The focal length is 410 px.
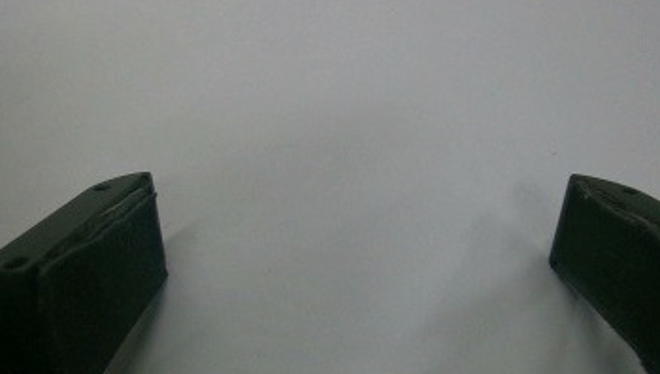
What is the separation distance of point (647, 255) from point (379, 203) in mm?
67

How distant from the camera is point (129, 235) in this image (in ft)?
0.265

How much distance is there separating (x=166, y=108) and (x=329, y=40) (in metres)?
0.065

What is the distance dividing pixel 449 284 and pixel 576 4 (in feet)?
0.462

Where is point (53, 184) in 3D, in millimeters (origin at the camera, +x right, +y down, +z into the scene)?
(-82, -1, 120)

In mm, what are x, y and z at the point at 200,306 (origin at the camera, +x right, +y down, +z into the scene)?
(-33, 31, 105)

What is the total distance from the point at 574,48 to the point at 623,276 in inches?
4.62

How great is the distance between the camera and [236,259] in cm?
11.2

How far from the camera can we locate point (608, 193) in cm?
8.1

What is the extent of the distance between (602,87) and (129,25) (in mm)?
179

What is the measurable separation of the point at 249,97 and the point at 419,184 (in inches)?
2.53

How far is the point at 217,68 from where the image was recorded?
0.147m

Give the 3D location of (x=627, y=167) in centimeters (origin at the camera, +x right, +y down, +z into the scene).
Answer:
(9.7, -0.6, 13.3)

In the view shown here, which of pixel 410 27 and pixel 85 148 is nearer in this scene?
pixel 85 148

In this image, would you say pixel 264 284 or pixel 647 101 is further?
pixel 647 101

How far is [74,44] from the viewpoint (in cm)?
15.1

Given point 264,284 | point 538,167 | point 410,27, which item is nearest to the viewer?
point 264,284

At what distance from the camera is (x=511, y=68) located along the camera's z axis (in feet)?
0.503

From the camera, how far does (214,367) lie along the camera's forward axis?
9.8 centimetres

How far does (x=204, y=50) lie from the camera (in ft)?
0.500

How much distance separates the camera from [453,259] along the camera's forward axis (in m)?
0.115

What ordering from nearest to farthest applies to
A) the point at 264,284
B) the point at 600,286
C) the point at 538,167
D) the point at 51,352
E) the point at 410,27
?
the point at 51,352
the point at 600,286
the point at 264,284
the point at 538,167
the point at 410,27

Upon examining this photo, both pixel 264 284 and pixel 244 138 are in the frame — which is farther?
pixel 244 138
